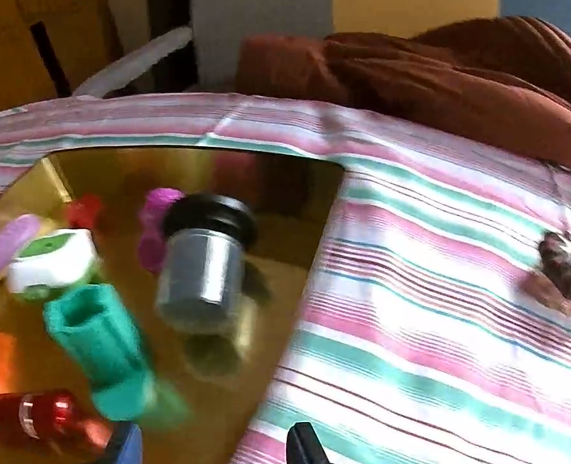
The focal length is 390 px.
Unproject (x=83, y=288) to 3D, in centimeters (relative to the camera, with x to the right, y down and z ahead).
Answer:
(-9.5, 2.4, 16.6)

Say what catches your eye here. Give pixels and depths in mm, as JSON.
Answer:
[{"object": "striped pink-and-green bedspread", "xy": [469, 393], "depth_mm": 180}]

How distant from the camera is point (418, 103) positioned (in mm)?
387

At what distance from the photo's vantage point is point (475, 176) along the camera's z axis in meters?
0.328

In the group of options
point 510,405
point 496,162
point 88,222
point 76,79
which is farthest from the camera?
point 76,79

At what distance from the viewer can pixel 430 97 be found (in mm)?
376

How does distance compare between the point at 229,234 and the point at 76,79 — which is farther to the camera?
the point at 76,79

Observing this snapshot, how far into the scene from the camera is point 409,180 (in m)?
0.314

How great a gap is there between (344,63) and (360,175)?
7.52 inches

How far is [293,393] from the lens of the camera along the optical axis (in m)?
0.181

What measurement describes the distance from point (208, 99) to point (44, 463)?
1.409ft

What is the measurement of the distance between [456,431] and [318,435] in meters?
0.073

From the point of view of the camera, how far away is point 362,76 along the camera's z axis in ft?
1.361

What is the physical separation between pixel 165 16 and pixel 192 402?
1.131 m

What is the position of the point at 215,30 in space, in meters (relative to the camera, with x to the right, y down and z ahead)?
(-0.151, -0.542, 0.926)

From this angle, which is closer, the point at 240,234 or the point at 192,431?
the point at 192,431

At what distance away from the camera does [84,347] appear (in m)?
0.159

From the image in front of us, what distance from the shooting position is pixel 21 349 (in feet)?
0.684
